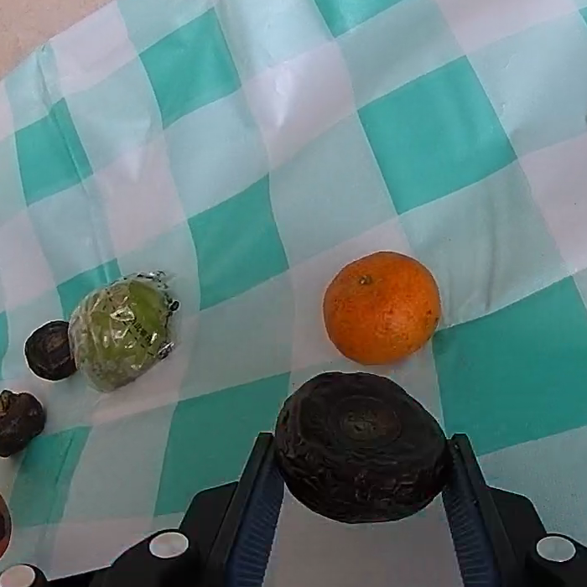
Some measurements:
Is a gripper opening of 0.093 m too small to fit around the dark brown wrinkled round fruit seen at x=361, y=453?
Nope
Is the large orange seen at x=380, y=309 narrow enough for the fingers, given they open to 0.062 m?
Yep
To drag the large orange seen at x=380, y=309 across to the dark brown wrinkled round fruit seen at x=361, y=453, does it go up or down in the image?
Down
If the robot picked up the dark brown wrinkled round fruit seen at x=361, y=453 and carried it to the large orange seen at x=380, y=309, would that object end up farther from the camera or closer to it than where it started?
Farther
